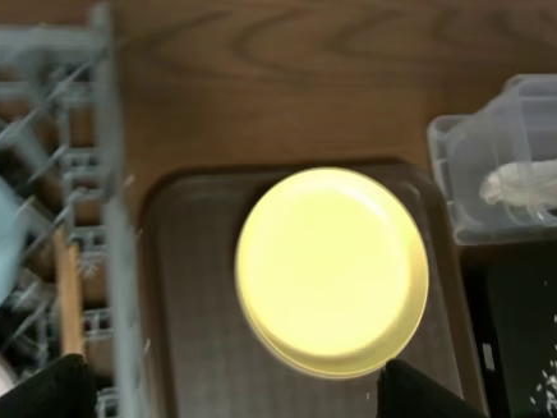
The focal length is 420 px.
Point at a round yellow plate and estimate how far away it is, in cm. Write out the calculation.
Location: (331, 271)
Edges: (332, 168), (332, 379)
Size in pixels = 379 − 168 = 211 px
Physical size ≈ 19.1 cm
Depth = focal length × physical size ÷ size in pixels = 420 × 19.1 ÷ 211 = 38.0 cm
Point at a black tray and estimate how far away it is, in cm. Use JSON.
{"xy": [515, 334], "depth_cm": 42.4}
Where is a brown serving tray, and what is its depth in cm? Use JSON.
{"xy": [188, 318], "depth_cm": 35.5}
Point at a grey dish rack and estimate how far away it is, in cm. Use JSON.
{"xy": [111, 192], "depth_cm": 30.1}
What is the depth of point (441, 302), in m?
0.41
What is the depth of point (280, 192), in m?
0.38
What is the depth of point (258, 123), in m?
0.41
